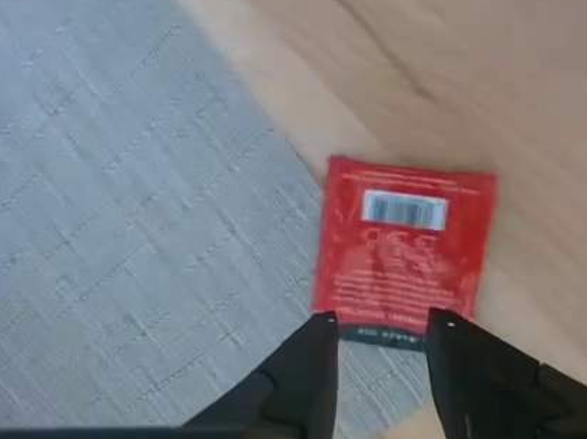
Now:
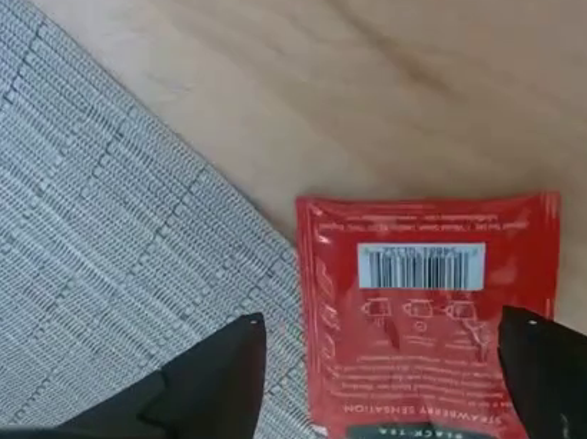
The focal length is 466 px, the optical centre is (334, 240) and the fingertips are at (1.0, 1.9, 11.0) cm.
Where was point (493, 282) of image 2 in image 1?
[448, 226]
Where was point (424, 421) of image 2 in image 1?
[390, 324]
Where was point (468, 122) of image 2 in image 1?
[447, 122]
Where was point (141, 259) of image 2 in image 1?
[210, 185]
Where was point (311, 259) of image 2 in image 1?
[332, 198]
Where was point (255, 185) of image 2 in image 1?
[303, 142]
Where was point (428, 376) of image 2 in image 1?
[397, 289]
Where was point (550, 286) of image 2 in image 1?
[484, 236]
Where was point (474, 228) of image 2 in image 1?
[442, 189]
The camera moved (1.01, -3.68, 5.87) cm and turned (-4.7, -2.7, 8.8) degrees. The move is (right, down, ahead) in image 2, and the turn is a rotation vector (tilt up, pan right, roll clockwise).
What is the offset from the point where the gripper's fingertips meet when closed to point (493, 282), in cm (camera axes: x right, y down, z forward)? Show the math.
Same point in image 1: (448, 226)
Lens distortion: small
Corrected for the turn = (448, 226) rotated by (4.7, 2.7, -8.8) degrees = (466, 168)
Parallax in y = 168 - 282 = -114 px
Pixels from centre = 168 - 240 = -72 px
Depth = (focal length * move down - pixels from centre * move ahead) / parallax = (466 * (-3.68) - (-72) * 5.87) / (-114) = (-1714.88 - (-422.64)) / (-114) = -1292.24 / (-114) = 11.3 cm
Right of the camera = (x - centre x) * depth / focal length = (493 - 334) * 11.3 / 466 = 3.9 cm
Down from the camera = (y - centre y) * depth / focal length = (282 - 240) * 11.3 / 466 = 1.0 cm
From the fingertips = (right, down, depth) - fingertips = (3.9, 1.0, 11.3) - (1.0, 1.9, 11.0) = (2.9, -0.9, 0.3) cm
Is that point where the fingertips would close? maybe
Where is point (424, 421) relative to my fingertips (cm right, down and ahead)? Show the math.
Same point in image 1: (390, 324)
Lens distortion: small
Corrected for the turn = (390, 324) rotated by (4.7, 2.7, -8.8) degrees = (421, 274)
Parallax in y = 274 - 421 = -147 px
Pixels from centre = 274 - 240 = 34 px
Depth = (focal length * move down - pixels from centre * move ahead) / parallax = (466 * (-3.68) - 34 * 5.87) / (-147) = (-1714.88 - 199.58) / (-147) = -1914.46 / (-147) = 13.0 cm
Right of the camera = (x - centre x) * depth / focal length = (424 - 334) * 13.0 / 466 = 2.5 cm
Down from the camera = (y - centre y) * depth / focal length = (421 - 240) * 13.0 / 466 = 5.0 cm
From the fingertips = (right, down, depth) - fingertips = (2.5, 5.0, 13.0) - (1.0, 1.9, 11.0) = (1.5, 3.1, 2.0) cm
Is that point where the fingertips would close? no
